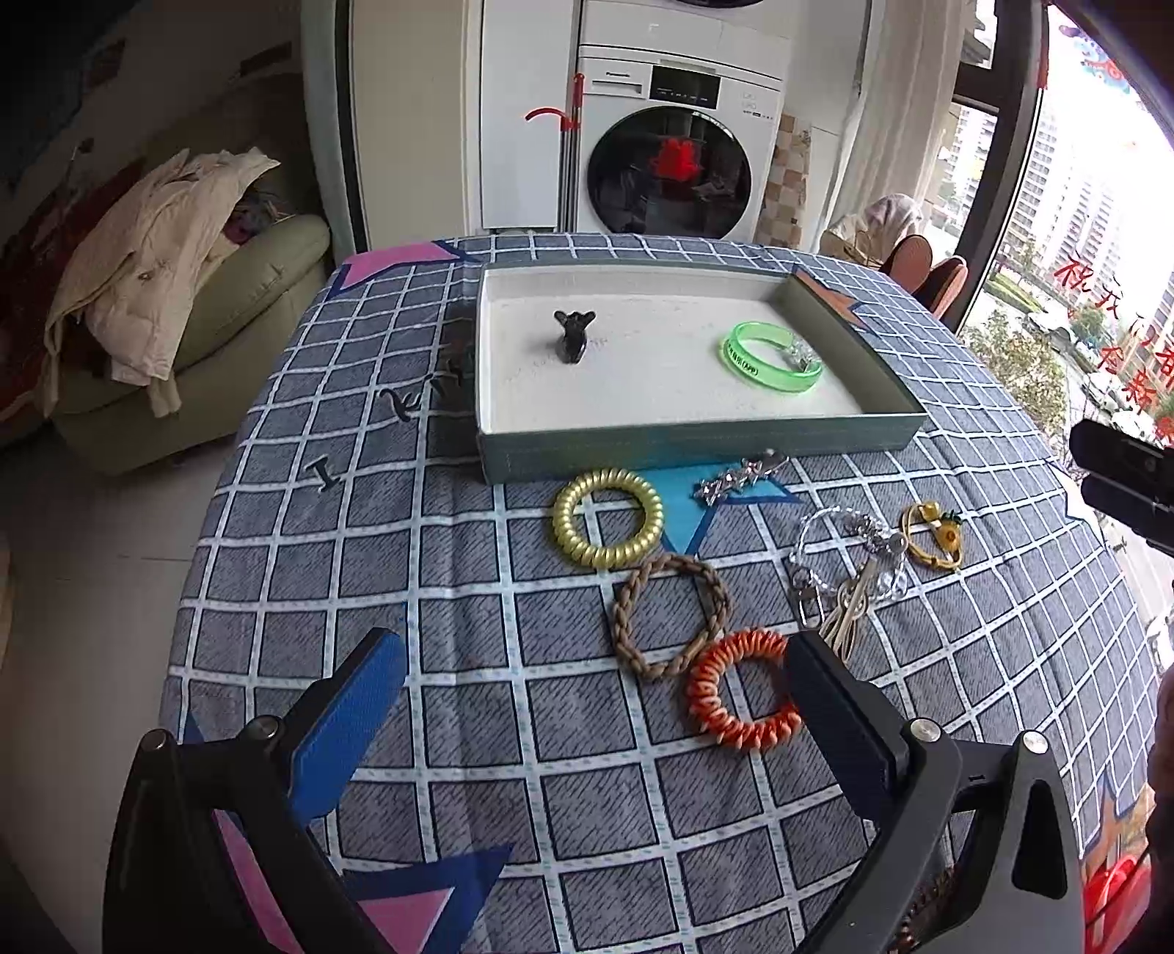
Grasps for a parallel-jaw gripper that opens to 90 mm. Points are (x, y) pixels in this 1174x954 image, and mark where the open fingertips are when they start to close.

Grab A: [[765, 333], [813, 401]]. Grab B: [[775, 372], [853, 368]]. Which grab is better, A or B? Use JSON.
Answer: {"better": "A", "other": "blocked"}

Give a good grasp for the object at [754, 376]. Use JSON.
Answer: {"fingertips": [[714, 341], [823, 386]]}

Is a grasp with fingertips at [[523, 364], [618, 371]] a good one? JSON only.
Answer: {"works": false, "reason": "misses"}

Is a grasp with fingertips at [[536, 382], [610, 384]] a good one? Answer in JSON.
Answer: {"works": false, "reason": "misses"}

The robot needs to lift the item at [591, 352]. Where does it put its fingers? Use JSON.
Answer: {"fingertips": [[539, 343], [608, 346]]}

